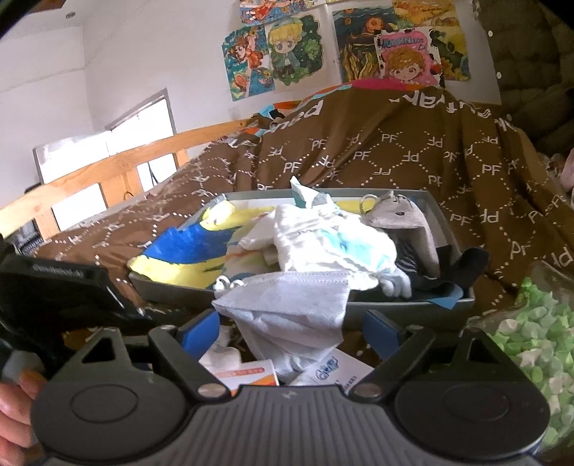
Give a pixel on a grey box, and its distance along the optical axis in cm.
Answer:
(412, 308), 17.9 cm

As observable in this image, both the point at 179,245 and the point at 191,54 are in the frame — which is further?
the point at 191,54

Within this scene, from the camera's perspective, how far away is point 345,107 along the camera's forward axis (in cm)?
56.5

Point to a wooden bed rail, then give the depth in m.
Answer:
[107, 165], 0.513 m

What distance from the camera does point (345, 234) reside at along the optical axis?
210 mm

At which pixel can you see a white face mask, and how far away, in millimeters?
(287, 301), 161 millimeters

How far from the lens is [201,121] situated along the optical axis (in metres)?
1.312

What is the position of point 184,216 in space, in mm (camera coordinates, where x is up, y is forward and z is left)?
(52, 403, 172)

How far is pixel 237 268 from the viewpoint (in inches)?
10.52

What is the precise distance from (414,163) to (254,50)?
103.5 centimetres

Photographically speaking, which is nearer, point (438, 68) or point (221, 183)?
point (221, 183)

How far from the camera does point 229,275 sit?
26.4 cm

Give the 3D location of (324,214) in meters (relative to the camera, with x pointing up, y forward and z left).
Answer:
(0.033, 0.252, -0.032)

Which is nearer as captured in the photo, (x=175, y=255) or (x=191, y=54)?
(x=175, y=255)

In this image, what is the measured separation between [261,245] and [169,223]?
0.193 meters

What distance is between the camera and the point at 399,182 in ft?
1.406

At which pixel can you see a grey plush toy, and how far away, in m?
[394,215], 0.232 m

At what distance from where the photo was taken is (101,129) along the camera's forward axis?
177.0cm

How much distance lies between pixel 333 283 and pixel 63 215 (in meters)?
1.780

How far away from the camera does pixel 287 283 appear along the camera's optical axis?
0.579 feet

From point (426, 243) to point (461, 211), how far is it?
0.187 meters

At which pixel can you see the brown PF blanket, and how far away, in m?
(394, 158), 0.460 m
